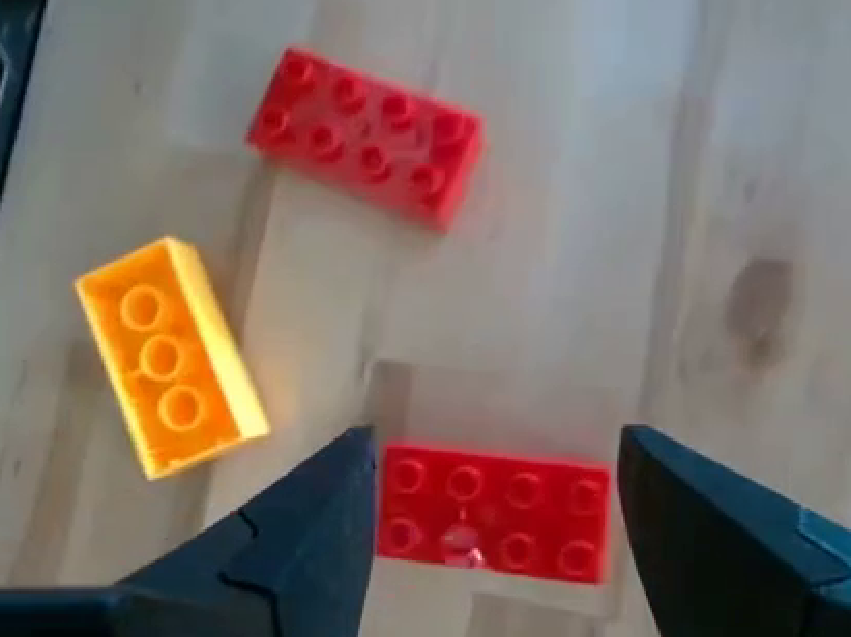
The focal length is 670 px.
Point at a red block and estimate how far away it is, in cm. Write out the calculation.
Location: (371, 137)
Endpoints: (268, 93), (467, 177)
Span in pixels = sqrt((467 - 268)^2 + (177 - 93)^2) = 216 px
Physical span: about 6.4 cm
Depth = focal length * physical span / span in pixels = 670 * 6.4 / 216 = 19.9 cm
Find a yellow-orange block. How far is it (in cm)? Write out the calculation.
Location: (187, 396)
Endpoints: (127, 255), (210, 456)
Span in pixels = sqrt((210 - 127)^2 + (456 - 255)^2) = 217 px
Physical span: about 6.4 cm
Depth = focal length * physical span / span in pixels = 670 * 6.4 / 217 = 19.8 cm
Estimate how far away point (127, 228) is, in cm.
22.0
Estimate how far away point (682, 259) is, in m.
0.202
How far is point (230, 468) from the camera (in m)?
0.212
